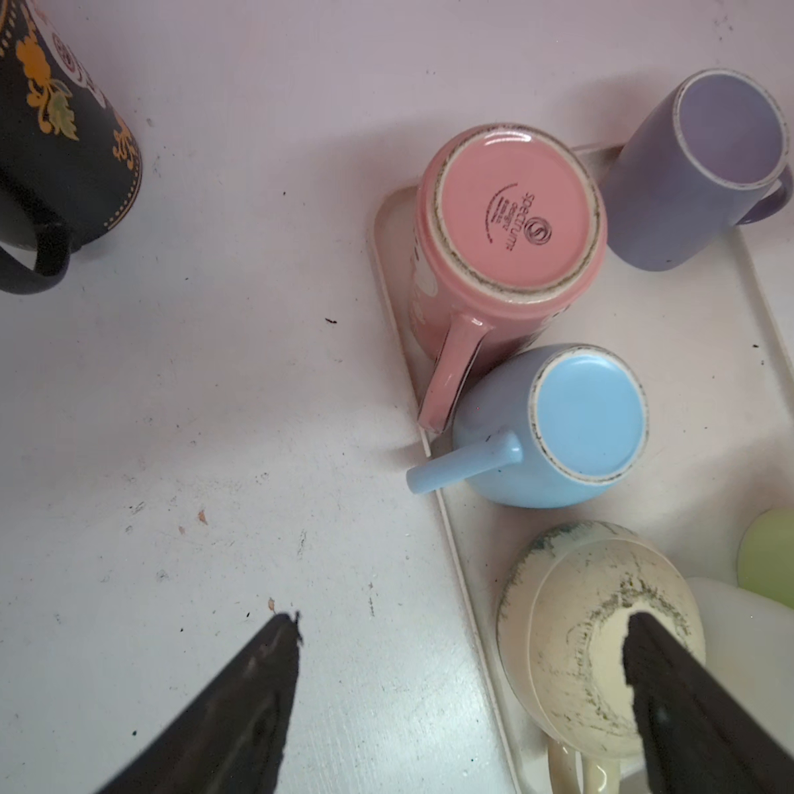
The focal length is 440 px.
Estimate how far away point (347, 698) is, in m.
0.255
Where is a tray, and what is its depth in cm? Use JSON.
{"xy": [733, 458], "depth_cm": 31.4}
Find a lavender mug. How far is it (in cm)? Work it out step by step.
Location: (698, 177)
Opposite edges: (656, 108), (722, 231)
Apparent span = √((722 − 656)² + (231 − 108)²) = 140 px
Physical span ≈ 8.0 cm
Depth = focal length × physical span ÷ apparent span = 440 × 8.0 ÷ 140 = 25.1 cm
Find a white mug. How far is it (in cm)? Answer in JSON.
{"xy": [587, 574], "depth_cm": 20.3}
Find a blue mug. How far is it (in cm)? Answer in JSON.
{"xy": [552, 417], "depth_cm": 18.8}
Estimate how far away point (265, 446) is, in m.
0.271
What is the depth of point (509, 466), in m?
0.203
